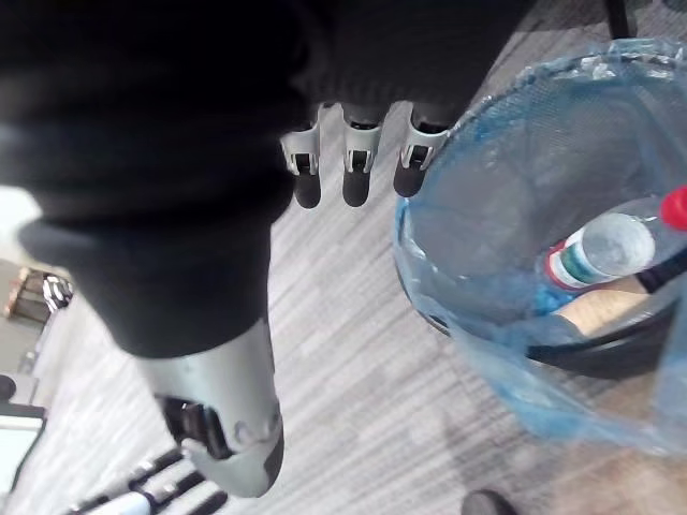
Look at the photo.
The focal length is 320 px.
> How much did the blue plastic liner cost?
Can't tell from a photo.
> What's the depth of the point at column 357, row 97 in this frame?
75 mm
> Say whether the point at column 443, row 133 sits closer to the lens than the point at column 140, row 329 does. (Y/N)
N
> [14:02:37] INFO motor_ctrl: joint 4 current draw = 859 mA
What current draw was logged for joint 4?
859 mA
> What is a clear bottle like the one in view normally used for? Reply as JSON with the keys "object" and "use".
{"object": "bottle", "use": "holding drinks or other liquids"}
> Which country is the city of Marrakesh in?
Morocco
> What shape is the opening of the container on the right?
Its opening is round.
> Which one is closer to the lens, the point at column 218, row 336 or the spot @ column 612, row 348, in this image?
The point at column 218, row 336
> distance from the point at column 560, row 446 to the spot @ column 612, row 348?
159 mm
